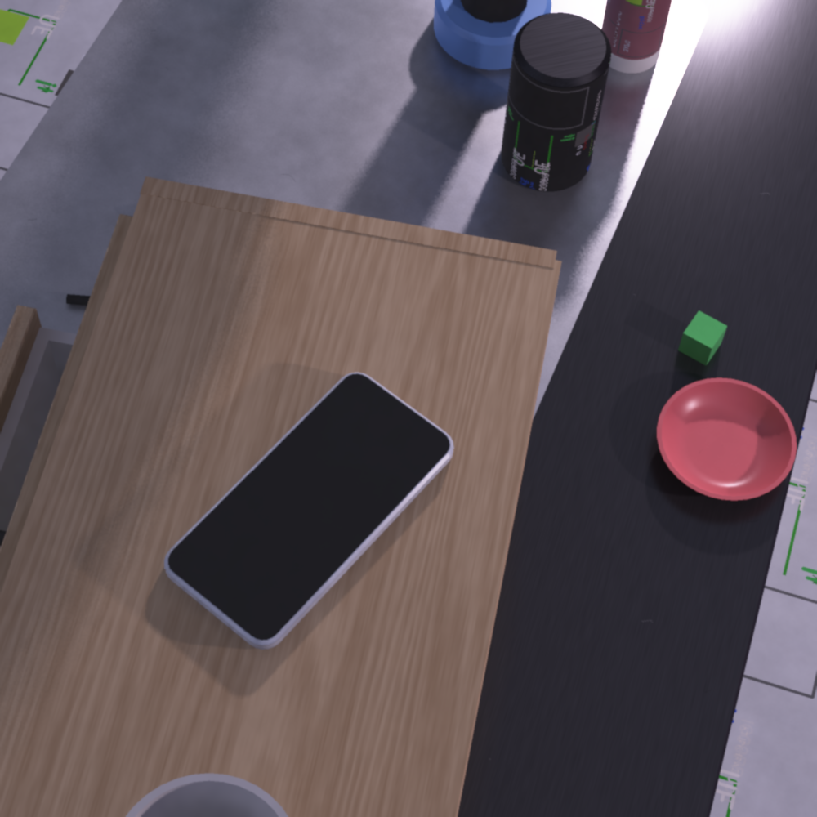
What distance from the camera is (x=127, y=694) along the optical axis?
0.774 meters

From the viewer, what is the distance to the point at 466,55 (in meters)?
1.273

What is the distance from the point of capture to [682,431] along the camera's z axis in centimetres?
112.7

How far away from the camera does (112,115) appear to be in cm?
125.2

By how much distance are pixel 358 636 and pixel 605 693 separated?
29.4cm

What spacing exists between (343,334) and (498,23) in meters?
0.470

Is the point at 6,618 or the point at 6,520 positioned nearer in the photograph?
the point at 6,618

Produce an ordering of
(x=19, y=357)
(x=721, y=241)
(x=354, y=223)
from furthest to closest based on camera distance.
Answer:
(x=721, y=241) → (x=19, y=357) → (x=354, y=223)

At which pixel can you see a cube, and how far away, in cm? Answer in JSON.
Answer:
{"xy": [702, 337], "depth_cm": 114.3}

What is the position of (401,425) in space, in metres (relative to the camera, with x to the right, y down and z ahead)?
(-0.003, 0.008, 0.839)

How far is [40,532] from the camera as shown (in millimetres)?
814

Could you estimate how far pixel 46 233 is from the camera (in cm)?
119.8

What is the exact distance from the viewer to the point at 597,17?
131.3cm

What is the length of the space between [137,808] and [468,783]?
0.401 m

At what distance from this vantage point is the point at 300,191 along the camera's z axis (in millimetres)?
1222

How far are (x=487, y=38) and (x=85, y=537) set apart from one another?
594 mm

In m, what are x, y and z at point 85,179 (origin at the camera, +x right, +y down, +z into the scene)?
(-0.233, -0.165, 1.222)

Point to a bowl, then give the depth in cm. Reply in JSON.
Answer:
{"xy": [726, 439], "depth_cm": 112.5}
